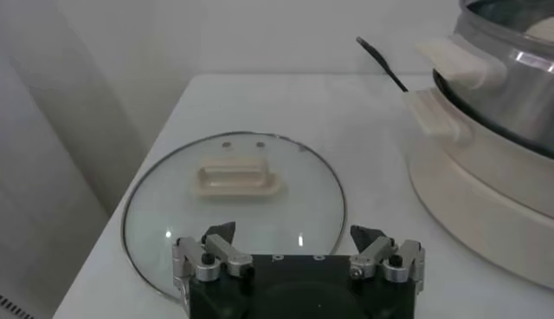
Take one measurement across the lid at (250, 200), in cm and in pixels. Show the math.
Real span ≈ 27.9 cm
Opposite edges: (122, 238), (335, 176)
Apparent span = √((335 − 122)² + (238 − 176)²) = 222 px
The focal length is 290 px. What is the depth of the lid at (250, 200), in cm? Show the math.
Distance = focal length × real span ÷ apparent span = 290 × 27.9 ÷ 222 = 36.4 cm
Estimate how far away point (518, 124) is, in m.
0.227
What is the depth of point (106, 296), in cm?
28.3
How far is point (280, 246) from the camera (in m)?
0.319
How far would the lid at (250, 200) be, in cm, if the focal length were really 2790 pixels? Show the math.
Distance = focal length × real span ÷ apparent span = 2790 × 27.9 ÷ 222 = 350.6 cm
